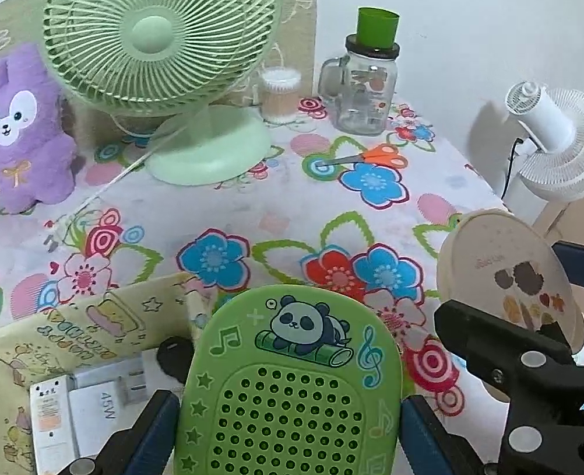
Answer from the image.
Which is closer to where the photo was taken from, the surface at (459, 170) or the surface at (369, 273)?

The surface at (369, 273) is nearer.

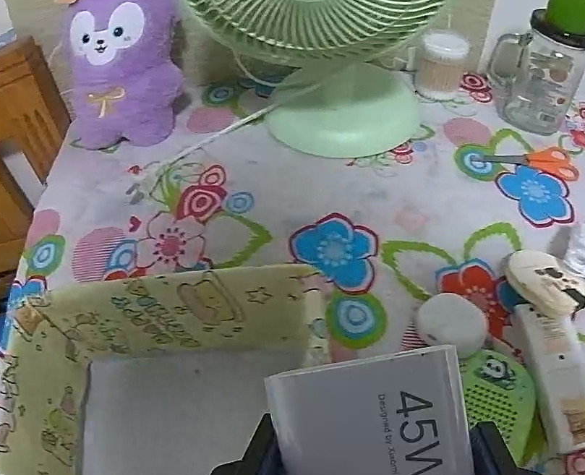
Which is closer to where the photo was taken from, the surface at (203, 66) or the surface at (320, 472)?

The surface at (320, 472) is nearer.

